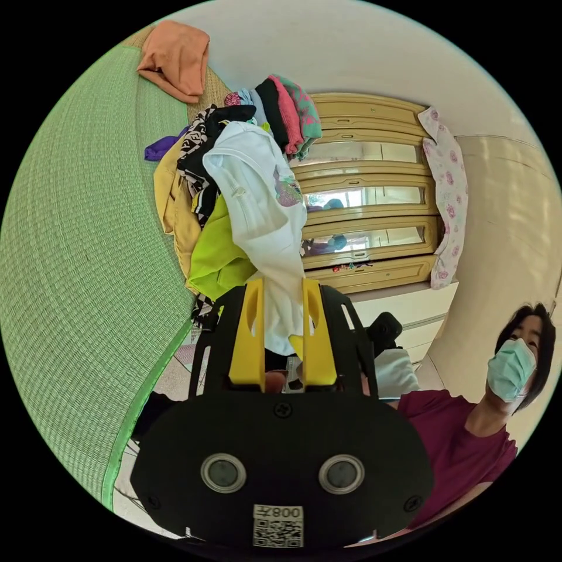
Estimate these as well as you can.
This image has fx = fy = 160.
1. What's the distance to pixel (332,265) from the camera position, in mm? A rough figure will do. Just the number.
1415
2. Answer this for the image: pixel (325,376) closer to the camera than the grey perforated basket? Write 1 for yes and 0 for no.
No grey perforated basket in this image.
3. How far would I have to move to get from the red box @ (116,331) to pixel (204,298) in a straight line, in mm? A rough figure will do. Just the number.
Not found.
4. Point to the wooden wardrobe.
(363,192)
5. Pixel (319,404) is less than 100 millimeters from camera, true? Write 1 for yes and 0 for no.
1
